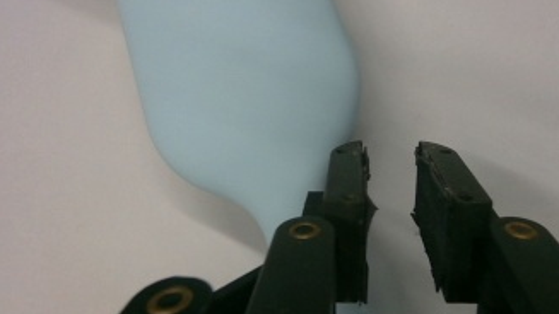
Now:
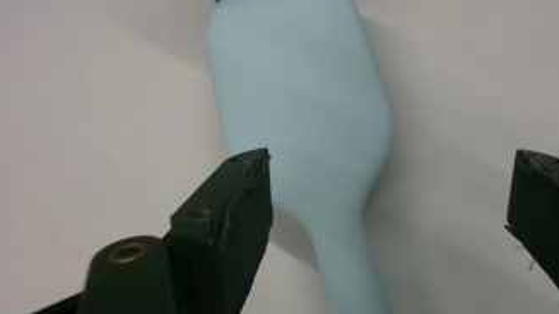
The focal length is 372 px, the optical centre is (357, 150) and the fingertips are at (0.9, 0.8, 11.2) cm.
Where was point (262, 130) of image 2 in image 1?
[192, 95]
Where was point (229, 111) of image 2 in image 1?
[150, 74]
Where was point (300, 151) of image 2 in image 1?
[240, 117]
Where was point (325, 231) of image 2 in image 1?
[275, 215]
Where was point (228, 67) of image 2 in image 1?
[144, 19]
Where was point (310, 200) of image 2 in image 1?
[254, 178]
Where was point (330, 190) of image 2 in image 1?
[280, 163]
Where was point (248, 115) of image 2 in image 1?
[173, 76]
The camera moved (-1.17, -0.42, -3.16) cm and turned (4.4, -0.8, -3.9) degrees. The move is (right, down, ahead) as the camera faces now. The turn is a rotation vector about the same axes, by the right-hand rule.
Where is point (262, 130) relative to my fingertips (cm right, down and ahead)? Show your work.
Same point in image 1: (192, 95)
Lens distortion: small
Without the rotation = (192, 95) rotated by (-4.4, 0.8, 3.9) degrees = (203, 113)
Shift in x = 203 − 262 = -59 px
Pixels from centre = 203 − 357 = -154 px
Depth = (focal length × move right − pixels from centre × move ahead) / shift = (372 × (-1.17) − (-154) × (-3.16)) / (-59) = (-435.24 − 486.64) / (-59) = -921.88 / (-59) = 15.6 cm
Right of the camera = (x − centre x) × depth / focal length = (262 − 357) × 15.6 / 372 = -4.0 cm
Down from the camera = (y − centre y) × depth / focal length = (130 − 150) × 15.6 / 372 = -0.8 cm
From the fingertips = (right, down, depth) − fingertips = (-4.0, -0.8, 15.6) − (0.9, 0.8, 11.2) = (-4.9, -1.6, 4.4) cm
Would the fingertips close on that exact spot? no
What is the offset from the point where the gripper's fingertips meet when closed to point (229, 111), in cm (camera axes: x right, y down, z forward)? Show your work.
Same point in image 1: (150, 74)
Lens distortion: small
Without the rotation = (150, 74) rotated by (-4.4, 0.8, 3.9) degrees = (164, 90)
Shift in x = 164 − 229 = -65 px
Pixels from centre = 164 − 357 = -193 px
Depth = (focal length × move right − pixels from centre × move ahead) / shift = (372 × (-1.17) − (-193) × (-3.16)) / (-65) = (-435.24 − 609.88) / (-65) = -1045.12 / (-65) = 16.1 cm
Right of the camera = (x − centre x) × depth / focal length = (229 − 357) × 16.1 / 372 = -5.5 cm
Down from the camera = (y − centre y) × depth / focal length = (111 − 150) × 16.1 / 372 = -1.7 cm
From the fingertips = (right, down, depth) − fingertips = (-5.5, -1.7, 16.1) − (0.9, 0.8, 11.2) = (-6.4, -2.5, 4.9) cm
Would the fingertips close on that exact spot? no
